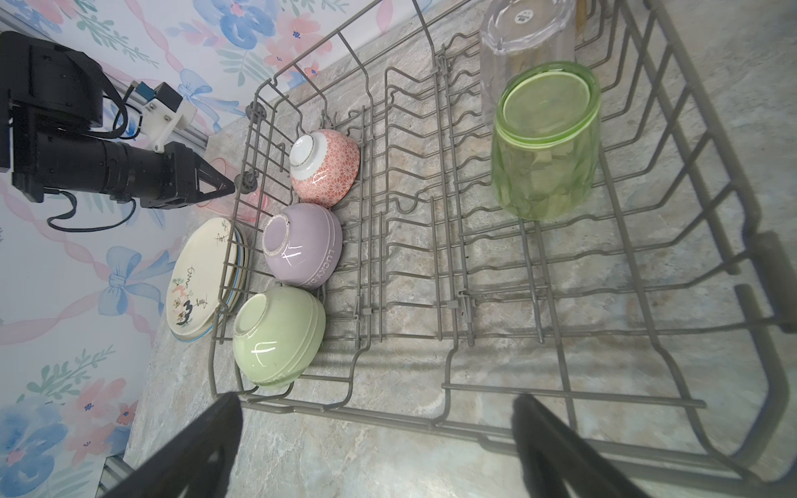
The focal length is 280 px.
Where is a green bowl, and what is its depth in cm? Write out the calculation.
Pixel: (280, 320)
Edges: (233, 326), (319, 346)
Size in the image = √((319 − 233)² + (346 − 326)²) = 88 px
Real size ≈ 9.8 cm
Depth = focal length × real size / size in the image = 280 × 9.8 / 88 = 31.2 cm
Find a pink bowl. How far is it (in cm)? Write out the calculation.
Pixel: (325, 154)
Edges: (289, 158), (356, 176)
Size in the image = √((356 − 289)² + (176 − 158)²) = 69 px
Real size ≈ 9.5 cm
Depth = focal length × real size / size in the image = 280 × 9.5 / 69 = 38.6 cm
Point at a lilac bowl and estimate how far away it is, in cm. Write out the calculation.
Pixel: (303, 234)
Edges: (262, 236), (340, 253)
Size in the image = √((340 − 262)² + (253 − 236)²) = 80 px
Real size ≈ 10.1 cm
Depth = focal length × real size / size in the image = 280 × 10.1 / 80 = 35.4 cm
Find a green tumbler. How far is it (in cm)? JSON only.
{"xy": [546, 133], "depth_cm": 18.3}
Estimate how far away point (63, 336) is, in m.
0.541
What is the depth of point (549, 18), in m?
0.206
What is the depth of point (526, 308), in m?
0.249
